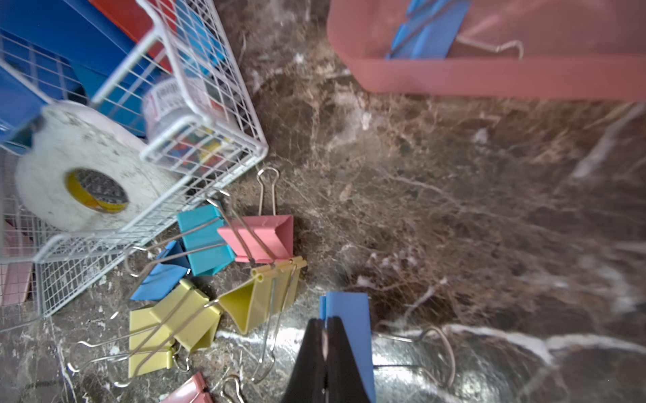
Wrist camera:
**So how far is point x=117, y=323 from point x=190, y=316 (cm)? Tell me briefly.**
About 13.9 cm apart.

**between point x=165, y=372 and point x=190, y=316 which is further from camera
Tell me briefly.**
Point x=165, y=372 is farther.

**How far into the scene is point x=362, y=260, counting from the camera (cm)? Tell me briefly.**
Estimated at 14.9 cm.

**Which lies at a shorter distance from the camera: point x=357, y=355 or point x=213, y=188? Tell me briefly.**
Point x=357, y=355 is closest.

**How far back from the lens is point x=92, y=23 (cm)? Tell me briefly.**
Maybe 16.1 cm.

